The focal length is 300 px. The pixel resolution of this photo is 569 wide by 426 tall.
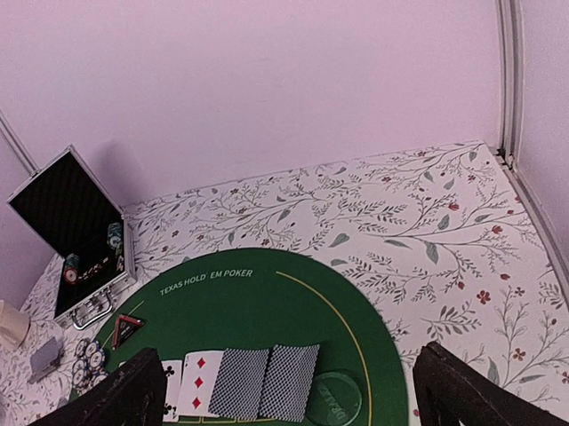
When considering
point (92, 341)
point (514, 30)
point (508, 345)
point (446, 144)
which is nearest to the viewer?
point (508, 345)

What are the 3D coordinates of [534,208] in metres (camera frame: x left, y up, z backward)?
(-0.375, 0.005, -0.350)

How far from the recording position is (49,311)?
518 millimetres

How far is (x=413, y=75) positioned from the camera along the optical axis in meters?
0.42

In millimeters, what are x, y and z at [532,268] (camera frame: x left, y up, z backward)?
(-290, -67, -270)

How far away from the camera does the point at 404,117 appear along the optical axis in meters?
0.48

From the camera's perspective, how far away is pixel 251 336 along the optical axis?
343 mm

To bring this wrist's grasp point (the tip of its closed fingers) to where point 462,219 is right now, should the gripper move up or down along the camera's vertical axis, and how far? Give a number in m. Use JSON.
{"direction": "up", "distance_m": 0.041}

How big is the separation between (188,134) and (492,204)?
0.55m

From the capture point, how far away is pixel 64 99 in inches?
21.39

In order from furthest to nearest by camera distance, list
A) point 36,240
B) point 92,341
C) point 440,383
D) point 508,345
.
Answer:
point 36,240 > point 92,341 > point 508,345 > point 440,383

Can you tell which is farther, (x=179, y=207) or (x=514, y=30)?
(x=179, y=207)

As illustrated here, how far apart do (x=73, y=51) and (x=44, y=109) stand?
0.711 feet

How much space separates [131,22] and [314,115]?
37.8 cm

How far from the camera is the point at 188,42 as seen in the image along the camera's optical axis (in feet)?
1.45

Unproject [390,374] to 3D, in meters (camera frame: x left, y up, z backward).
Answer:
(-0.103, -0.160, -0.256)

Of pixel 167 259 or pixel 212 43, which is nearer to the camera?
pixel 212 43

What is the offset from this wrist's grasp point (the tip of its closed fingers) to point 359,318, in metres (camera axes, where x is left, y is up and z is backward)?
(-0.080, -0.067, -0.223)

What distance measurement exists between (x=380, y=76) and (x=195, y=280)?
0.44 metres

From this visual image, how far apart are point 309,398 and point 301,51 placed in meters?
0.47

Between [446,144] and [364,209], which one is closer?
[364,209]

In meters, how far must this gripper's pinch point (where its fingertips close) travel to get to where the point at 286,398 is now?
0.22

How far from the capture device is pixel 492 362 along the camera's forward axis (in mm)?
221

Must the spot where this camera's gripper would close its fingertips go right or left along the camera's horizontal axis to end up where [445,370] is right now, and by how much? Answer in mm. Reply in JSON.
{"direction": "right", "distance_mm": 46}

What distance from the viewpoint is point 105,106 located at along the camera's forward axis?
547 mm

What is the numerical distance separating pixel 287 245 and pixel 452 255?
231 millimetres

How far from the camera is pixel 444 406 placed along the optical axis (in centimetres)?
7.4
